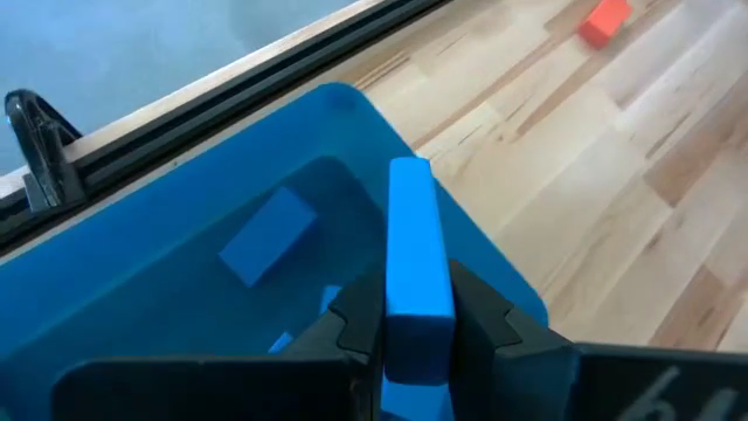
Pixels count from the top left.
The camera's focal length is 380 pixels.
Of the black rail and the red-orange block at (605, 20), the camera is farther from the red-orange block.
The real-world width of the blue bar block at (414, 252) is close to 14 mm.
